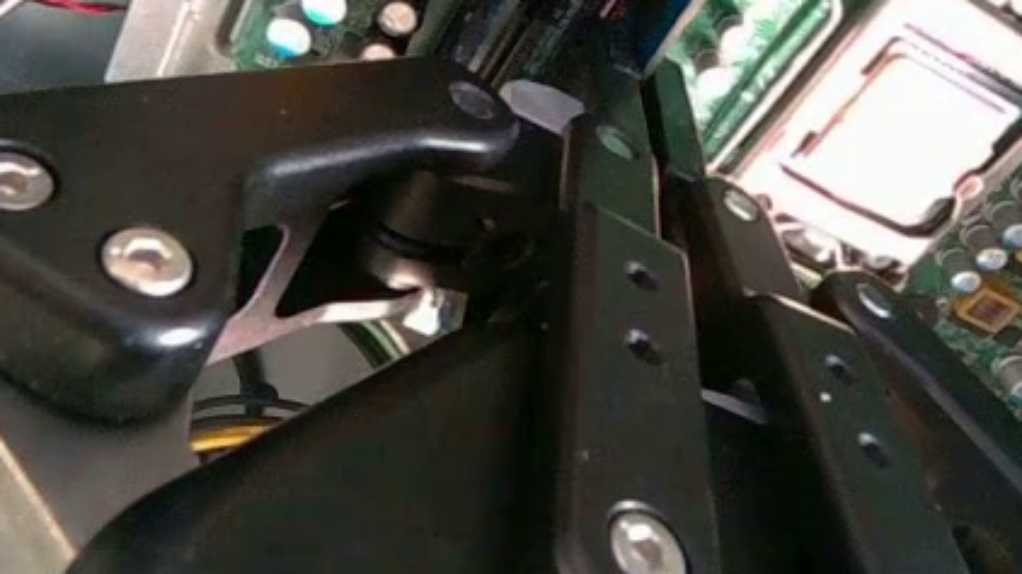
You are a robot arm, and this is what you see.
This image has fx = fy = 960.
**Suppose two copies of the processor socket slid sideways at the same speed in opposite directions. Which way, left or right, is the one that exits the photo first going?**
right

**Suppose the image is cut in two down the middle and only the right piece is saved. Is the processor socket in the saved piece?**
yes

